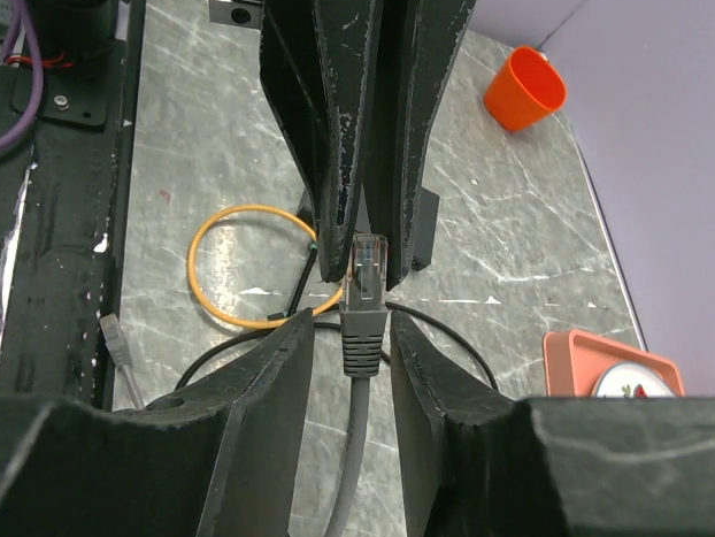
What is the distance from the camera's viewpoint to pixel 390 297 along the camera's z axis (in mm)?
502

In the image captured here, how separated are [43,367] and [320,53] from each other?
346 mm

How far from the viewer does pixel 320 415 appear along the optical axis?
1.373 feet

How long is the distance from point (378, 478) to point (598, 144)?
0.690 metres

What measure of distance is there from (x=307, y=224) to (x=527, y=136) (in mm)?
459

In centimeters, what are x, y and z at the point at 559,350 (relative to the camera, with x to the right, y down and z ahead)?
(25.4, 10.3, 56.2)

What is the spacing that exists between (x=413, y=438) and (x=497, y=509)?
43 millimetres

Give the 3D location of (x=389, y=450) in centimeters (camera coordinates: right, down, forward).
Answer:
(3.1, 17.6, 43.7)

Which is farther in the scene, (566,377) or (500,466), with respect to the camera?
(566,377)

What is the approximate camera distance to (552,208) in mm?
704

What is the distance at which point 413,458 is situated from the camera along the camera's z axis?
8.4 cm

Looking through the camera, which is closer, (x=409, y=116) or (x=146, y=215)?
(x=409, y=116)

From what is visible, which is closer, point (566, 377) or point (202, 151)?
point (202, 151)

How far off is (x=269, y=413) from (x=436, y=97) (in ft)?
0.272

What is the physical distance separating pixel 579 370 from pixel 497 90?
430 millimetres

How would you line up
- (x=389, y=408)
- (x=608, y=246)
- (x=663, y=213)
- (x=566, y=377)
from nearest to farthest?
(x=389, y=408) → (x=566, y=377) → (x=663, y=213) → (x=608, y=246)

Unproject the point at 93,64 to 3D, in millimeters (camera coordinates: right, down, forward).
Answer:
(-253, -195, 432)

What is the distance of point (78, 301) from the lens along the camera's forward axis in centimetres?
36.3

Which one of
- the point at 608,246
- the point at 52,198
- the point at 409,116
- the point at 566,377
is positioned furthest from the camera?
the point at 608,246

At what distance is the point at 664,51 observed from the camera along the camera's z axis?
686 millimetres

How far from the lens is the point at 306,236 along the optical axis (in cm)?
48.2

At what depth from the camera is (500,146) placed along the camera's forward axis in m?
0.700

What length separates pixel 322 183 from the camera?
131 mm
